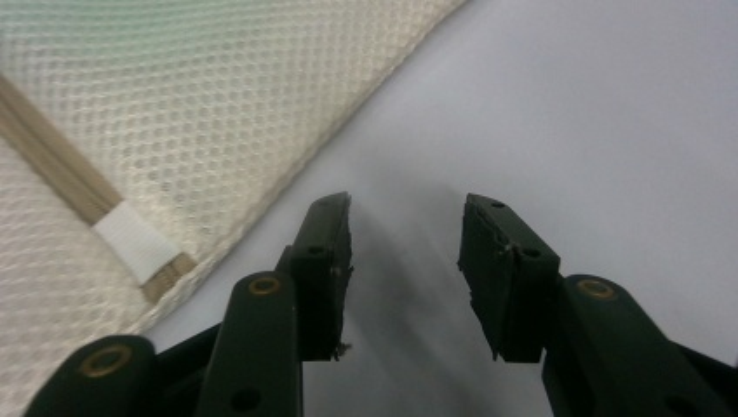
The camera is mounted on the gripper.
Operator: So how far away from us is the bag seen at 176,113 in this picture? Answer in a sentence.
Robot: From the viewpoint of this photo, the bag seen at 176,113 is 4.8 inches away.
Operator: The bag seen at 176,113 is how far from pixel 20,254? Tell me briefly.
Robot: Straight-line distance, pixel 20,254 to the bag seen at 176,113: 2.3 inches.
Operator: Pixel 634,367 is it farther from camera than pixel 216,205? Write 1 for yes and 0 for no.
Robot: 0
